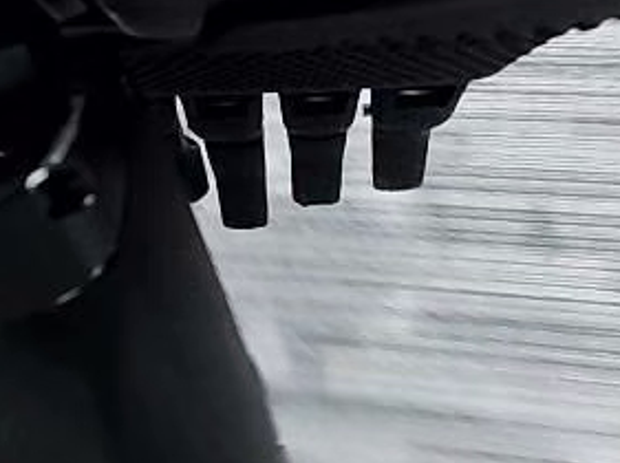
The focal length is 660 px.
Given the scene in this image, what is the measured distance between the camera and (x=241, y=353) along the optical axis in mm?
81

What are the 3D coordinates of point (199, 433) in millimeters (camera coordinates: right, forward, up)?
(-13, 73, -23)

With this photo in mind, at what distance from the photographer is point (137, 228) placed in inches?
2.47

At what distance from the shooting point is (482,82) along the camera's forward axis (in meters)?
0.59

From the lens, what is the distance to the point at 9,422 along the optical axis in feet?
0.20

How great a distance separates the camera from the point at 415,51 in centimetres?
6.5

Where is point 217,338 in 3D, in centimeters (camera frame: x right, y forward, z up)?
(-1.1, 7.5, -1.2)

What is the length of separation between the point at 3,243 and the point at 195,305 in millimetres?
23

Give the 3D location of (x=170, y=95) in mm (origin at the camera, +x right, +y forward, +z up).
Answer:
(-15, 69, 14)

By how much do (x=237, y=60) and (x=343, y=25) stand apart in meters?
0.01

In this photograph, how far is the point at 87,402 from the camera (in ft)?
0.21

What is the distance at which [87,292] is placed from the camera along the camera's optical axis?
0.06 meters

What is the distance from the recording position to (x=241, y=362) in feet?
0.26

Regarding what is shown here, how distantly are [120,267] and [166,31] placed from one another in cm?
2.2

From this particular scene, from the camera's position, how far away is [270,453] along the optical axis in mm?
86
